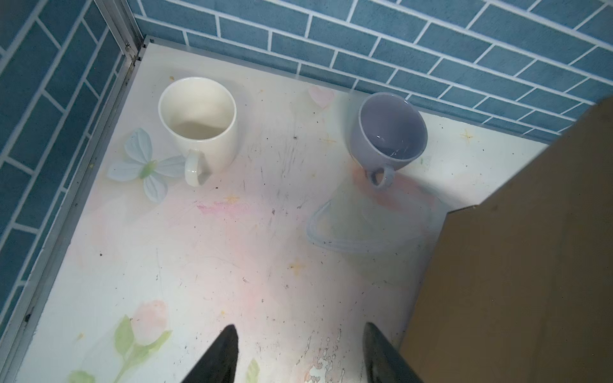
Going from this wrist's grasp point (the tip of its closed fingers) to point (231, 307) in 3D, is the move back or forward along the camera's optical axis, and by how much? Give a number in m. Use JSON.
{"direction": "forward", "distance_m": 0.191}

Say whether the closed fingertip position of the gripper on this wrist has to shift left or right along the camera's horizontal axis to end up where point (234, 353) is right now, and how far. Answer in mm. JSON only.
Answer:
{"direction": "left", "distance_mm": 24}

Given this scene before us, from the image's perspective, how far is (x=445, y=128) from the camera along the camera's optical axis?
18.47 inches

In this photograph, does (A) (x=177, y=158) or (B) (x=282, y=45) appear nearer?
(A) (x=177, y=158)

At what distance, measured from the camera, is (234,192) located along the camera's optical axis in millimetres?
331

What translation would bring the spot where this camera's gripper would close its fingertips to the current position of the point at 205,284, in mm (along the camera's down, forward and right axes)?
(43, 193, -122)

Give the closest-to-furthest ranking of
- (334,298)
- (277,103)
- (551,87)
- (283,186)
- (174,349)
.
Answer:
(174,349)
(334,298)
(283,186)
(277,103)
(551,87)

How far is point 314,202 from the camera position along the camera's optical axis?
0.353 meters

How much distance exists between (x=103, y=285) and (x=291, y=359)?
0.251 meters

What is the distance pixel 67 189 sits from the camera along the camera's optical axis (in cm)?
33.0

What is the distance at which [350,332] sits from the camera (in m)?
0.306

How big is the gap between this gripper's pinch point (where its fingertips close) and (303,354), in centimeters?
23.2

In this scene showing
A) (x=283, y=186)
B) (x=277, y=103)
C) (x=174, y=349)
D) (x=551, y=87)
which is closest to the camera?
(x=174, y=349)

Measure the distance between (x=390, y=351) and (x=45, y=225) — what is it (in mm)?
452

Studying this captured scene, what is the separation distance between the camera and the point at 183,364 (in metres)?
0.258

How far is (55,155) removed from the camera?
0.998ft

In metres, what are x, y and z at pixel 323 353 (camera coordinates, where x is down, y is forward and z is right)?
(0.182, 0.291, 0.035)

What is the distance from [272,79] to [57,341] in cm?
46.4

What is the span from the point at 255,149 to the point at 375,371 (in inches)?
13.15

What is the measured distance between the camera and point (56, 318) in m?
0.248

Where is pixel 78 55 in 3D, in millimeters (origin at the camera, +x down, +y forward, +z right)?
(-216, 321, -326)

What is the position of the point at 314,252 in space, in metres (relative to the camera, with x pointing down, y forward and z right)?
(0.063, 0.328, 0.025)

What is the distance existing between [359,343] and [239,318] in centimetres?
17.1

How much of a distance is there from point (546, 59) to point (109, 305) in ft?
2.533

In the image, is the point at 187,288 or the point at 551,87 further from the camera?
the point at 551,87

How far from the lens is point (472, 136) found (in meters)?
0.480

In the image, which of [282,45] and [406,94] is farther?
[406,94]
